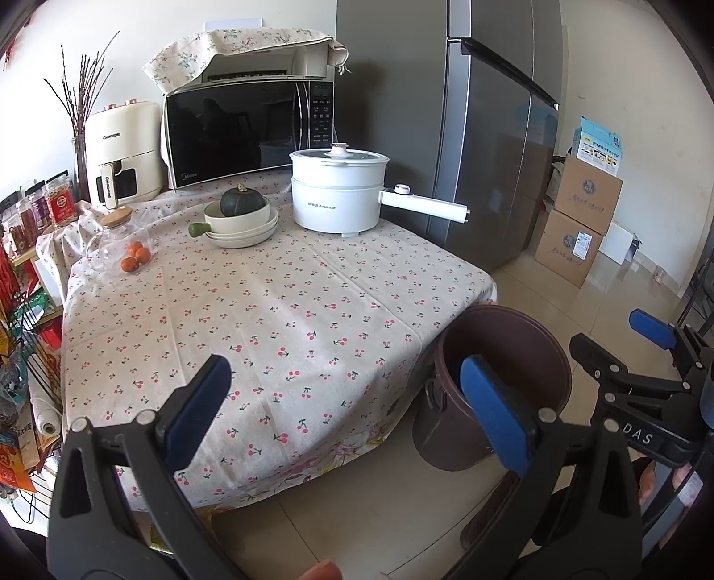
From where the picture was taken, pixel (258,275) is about 48.0 cm away.
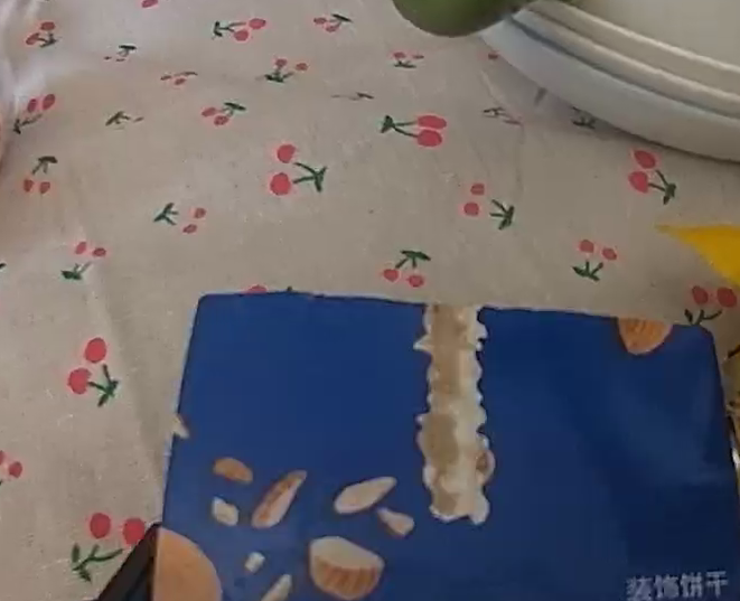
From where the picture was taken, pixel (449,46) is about 21.8 cm away.
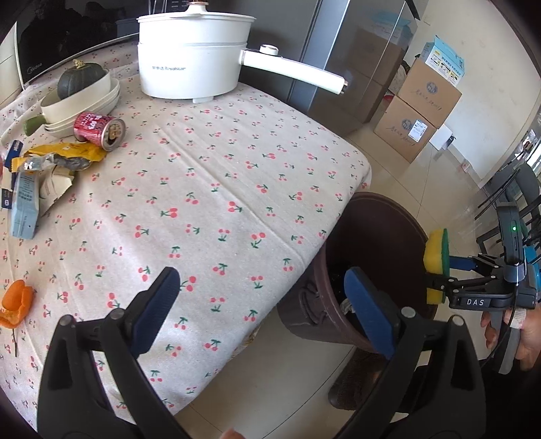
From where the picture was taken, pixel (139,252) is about 16.5 cm away.
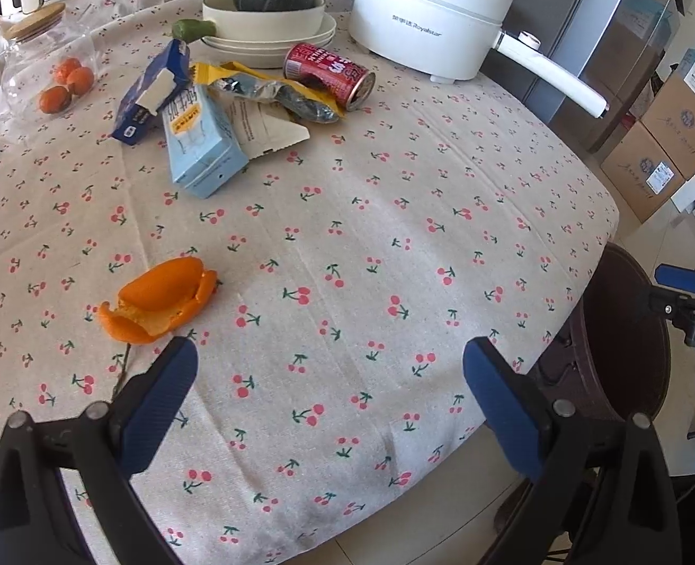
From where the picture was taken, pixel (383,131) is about 29.1 cm away.
